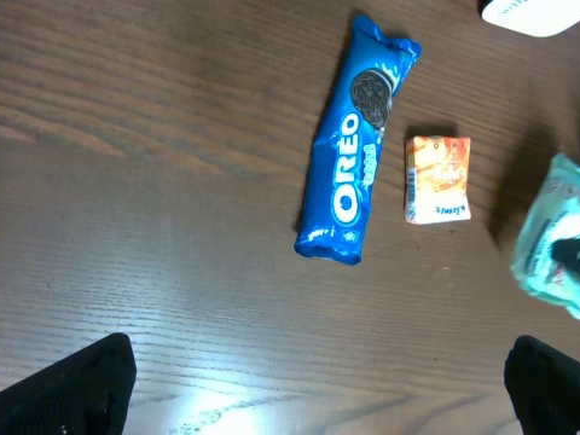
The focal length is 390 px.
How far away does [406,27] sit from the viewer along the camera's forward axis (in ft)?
1.112

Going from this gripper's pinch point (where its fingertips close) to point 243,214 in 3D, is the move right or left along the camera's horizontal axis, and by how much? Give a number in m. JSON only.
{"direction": "left", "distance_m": 0.043}

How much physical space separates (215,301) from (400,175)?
19.4 cm

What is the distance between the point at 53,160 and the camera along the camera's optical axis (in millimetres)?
292

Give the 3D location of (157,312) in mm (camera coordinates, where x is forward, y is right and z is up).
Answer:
(316, -103, -74)

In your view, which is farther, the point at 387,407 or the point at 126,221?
the point at 387,407

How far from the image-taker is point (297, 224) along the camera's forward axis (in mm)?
333

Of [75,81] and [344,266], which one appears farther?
[344,266]

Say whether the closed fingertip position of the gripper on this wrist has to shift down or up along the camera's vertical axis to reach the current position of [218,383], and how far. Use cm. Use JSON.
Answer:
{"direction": "down", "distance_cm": 10.4}

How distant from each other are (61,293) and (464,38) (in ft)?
1.318

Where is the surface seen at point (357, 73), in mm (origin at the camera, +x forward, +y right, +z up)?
(305, 53, 113)

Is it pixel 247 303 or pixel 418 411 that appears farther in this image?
pixel 418 411

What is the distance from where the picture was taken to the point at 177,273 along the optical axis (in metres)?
0.316

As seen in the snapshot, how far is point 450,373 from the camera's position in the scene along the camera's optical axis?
379 millimetres

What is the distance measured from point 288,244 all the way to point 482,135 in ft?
0.704

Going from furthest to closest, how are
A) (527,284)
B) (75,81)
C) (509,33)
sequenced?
(509,33) → (527,284) → (75,81)

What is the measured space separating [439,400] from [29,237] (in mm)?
384

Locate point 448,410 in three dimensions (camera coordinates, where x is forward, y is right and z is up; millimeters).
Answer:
(382, 160, -194)

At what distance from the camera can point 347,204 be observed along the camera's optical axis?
31.1 cm

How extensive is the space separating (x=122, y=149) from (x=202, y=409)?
0.218 metres

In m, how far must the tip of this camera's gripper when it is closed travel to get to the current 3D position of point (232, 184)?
0.238

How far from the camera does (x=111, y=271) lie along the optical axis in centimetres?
30.6

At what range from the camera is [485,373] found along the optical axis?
1.272 ft

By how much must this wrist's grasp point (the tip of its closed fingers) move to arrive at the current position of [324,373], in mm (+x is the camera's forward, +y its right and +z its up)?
(255, 25, -106)

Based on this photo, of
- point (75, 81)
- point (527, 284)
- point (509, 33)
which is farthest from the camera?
point (509, 33)

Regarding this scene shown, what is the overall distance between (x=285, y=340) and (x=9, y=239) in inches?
8.67

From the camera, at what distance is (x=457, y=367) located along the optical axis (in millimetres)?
380
